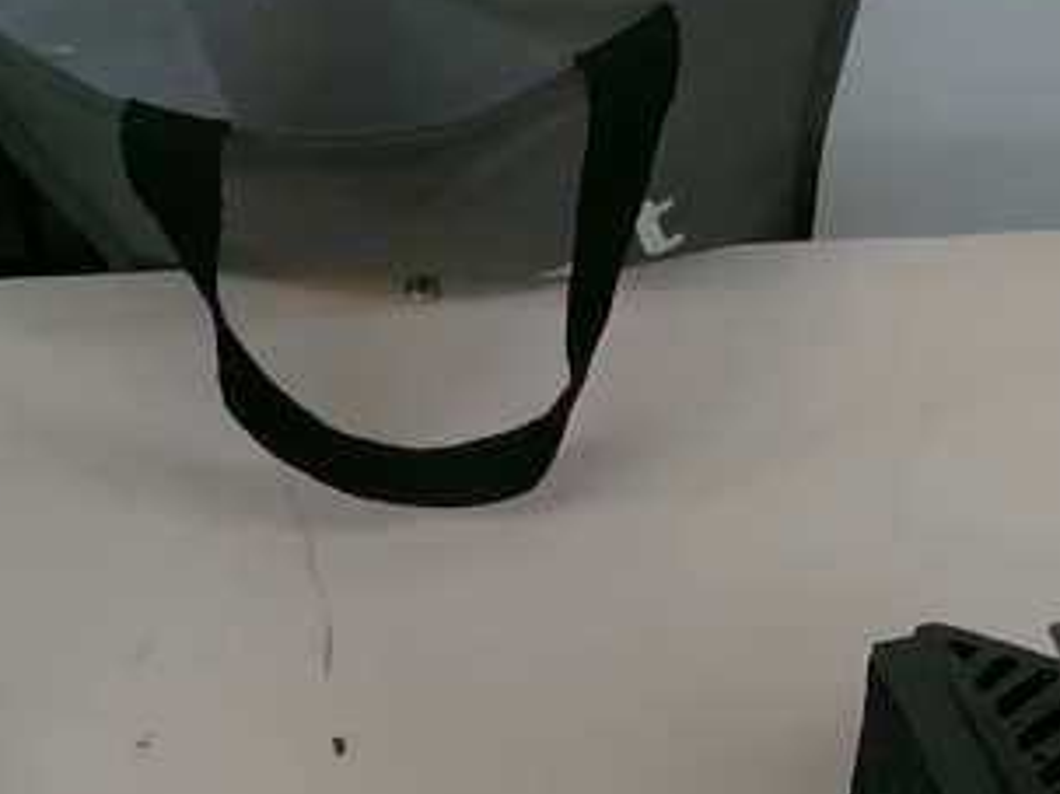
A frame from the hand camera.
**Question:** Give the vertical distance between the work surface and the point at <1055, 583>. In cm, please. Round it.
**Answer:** 0 cm.

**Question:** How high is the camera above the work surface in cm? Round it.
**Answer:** 35 cm.

